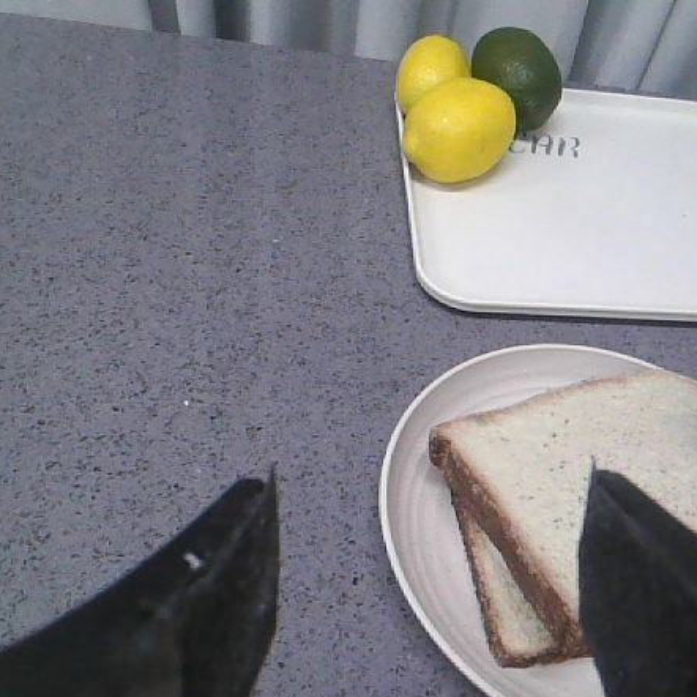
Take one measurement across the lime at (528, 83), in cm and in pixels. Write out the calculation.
Real size ≈ 7.6 cm
Edge pixels: (486, 33), (551, 111)
Size in the image = sqrt((551 - 486)^2 + (111 - 33)^2) = 102 px
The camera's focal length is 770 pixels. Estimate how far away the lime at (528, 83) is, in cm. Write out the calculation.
Depth = focal length * real size / size in the image = 770 * 7.6 / 102 = 57.4 cm
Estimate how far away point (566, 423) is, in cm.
34.6
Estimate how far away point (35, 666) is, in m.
0.068
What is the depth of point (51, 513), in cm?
32.3
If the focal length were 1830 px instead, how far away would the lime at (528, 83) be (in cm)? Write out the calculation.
Depth = focal length * real size / size in the image = 1830 * 7.6 / 102 = 136.4 cm
